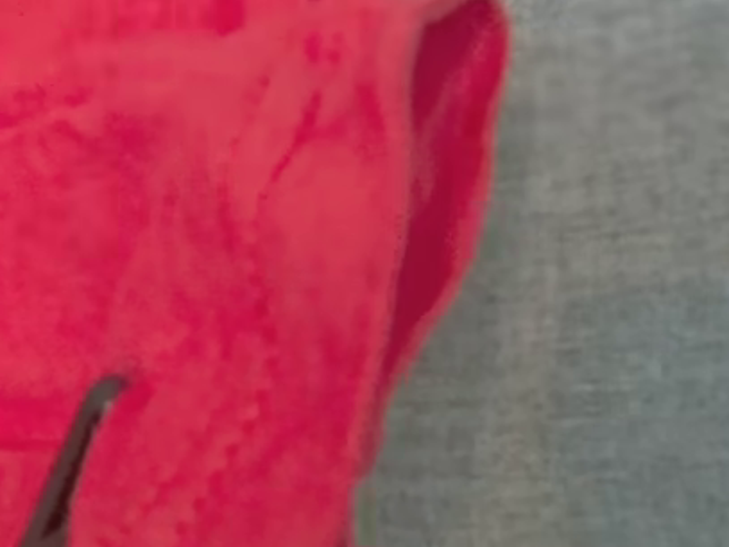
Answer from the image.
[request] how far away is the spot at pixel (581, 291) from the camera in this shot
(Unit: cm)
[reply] 10.1
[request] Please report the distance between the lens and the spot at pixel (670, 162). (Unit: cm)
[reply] 10.1
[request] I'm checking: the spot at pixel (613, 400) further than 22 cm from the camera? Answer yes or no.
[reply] No
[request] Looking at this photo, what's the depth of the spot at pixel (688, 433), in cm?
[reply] 10.1
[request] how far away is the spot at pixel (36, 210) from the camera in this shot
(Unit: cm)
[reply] 10.0
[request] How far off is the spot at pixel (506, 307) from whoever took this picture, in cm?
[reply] 10.2
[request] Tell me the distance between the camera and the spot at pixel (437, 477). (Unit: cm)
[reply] 10.3
